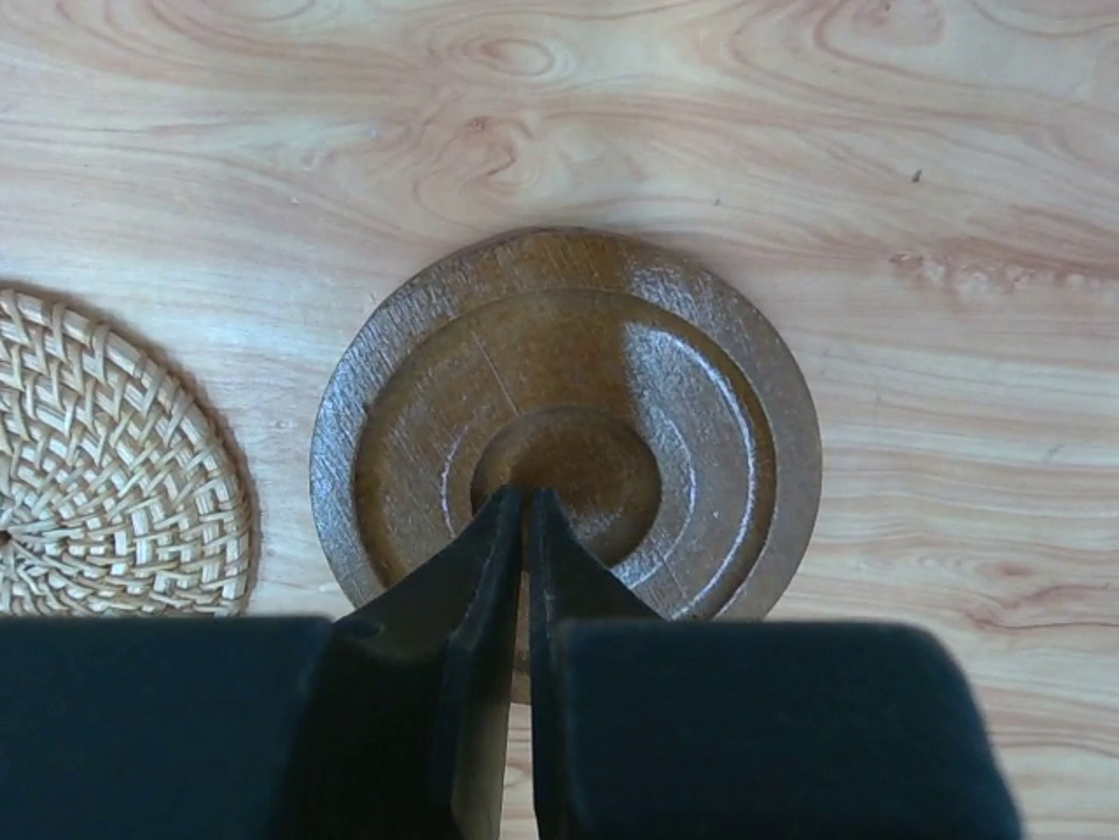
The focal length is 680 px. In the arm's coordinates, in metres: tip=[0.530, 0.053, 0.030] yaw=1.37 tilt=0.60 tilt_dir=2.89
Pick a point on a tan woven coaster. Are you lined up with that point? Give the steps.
Tan woven coaster: pixel (126, 517)
Spot straight below the gripper: (525, 492)
Offset right in the picture ≈ -0.089 m
Offset up in the picture ≈ -0.004 m
Picture right, in the arm's axes = (cos(yaw), sin(yaw)) = (cos(1.37), sin(1.37)) = (0.199, 0.980)
Picture up, in the arm's axes = (-sin(yaw), cos(yaw)) = (-0.980, 0.199)
Move = offset right * picture right + offset up * picture up = -0.089 * (0.199, 0.980) + (-0.004) * (-0.980, 0.199) = (-0.014, -0.088) m
Goal = tip + move = (0.530, 0.053) + (-0.014, -0.088) = (0.516, -0.035) m
Length of the move = sqrt((-0.014)^2 + (-0.088)^2) = 0.089 m
Lined up (within 0.02 m)? 0.089 >= 0.02, so no
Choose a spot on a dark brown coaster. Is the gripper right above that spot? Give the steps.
Dark brown coaster: pixel (581, 363)
Spot straight below the gripper: (525, 492)
Offset right in the picture ≈ 0.012 m
Offset up in the picture ≈ 0.031 m
Picture right, in the arm's axes = (cos(yaw), sin(yaw)) = (cos(1.37), sin(1.37)) = (0.199, 0.980)
Picture up, in the arm's axes = (-sin(yaw), cos(yaw)) = (-0.980, 0.199)
Move = offset right * picture right + offset up * picture up = 0.012 * (0.199, 0.980) + 0.031 * (-0.980, 0.199) = (-0.028, 0.018) m
Goal = tip + move = (0.530, 0.053) + (-0.028, 0.018) = (0.502, 0.071) m
Length of the move = sqrt((-0.028)^2 + 0.018^2) = 0.033 m
Lined up (within 0.02 m)? 0.033 >= 0.02, so no
